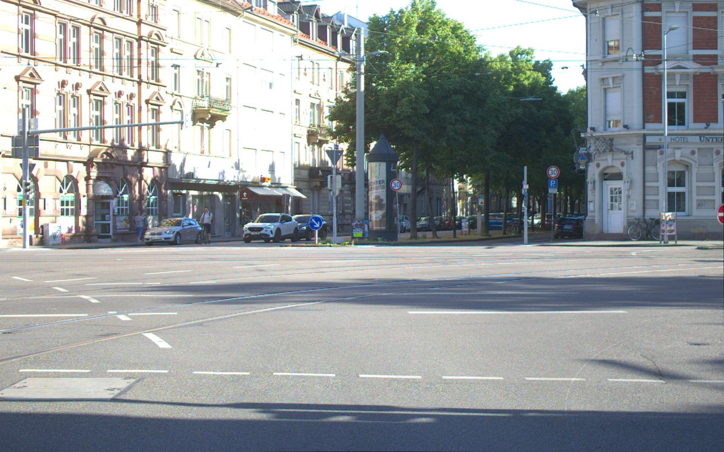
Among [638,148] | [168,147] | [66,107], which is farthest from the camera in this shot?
[168,147]

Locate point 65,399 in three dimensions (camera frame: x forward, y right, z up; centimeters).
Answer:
(939, -214, -129)

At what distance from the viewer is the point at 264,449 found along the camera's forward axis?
7.89 m

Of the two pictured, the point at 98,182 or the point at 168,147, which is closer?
the point at 98,182

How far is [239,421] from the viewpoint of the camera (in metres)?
8.68

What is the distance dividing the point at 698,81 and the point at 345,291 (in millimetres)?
40530

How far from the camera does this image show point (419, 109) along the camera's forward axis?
65883 mm

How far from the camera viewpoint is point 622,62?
58779 mm

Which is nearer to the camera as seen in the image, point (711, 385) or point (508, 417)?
point (508, 417)

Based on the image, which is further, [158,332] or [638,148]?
[638,148]

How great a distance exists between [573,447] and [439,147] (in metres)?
66.1

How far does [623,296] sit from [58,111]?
4786 centimetres

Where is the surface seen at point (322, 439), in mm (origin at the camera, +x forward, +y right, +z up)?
(8148, -235, -1363)

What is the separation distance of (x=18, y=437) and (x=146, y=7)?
67.2 meters

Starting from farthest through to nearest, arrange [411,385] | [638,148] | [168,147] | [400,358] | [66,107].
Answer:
1. [168,147]
2. [66,107]
3. [638,148]
4. [400,358]
5. [411,385]

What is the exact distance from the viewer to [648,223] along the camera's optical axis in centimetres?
5704

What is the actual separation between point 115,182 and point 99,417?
6103cm

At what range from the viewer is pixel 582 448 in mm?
8034

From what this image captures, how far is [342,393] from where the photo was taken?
10027 mm

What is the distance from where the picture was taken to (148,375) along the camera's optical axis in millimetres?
10673

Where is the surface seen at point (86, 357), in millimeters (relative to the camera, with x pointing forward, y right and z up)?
(11988, -2531, -1255)

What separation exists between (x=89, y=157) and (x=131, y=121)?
577cm

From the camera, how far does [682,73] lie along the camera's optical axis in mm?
57469
